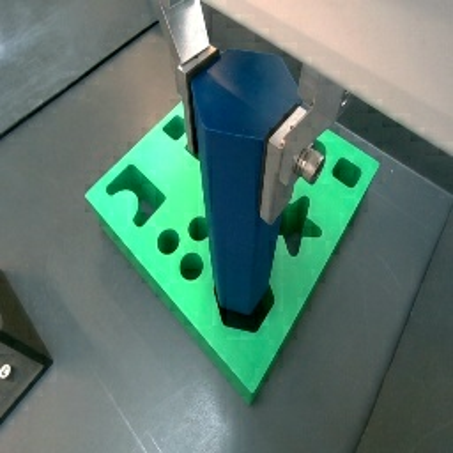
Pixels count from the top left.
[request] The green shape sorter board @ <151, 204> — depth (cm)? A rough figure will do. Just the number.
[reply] 34
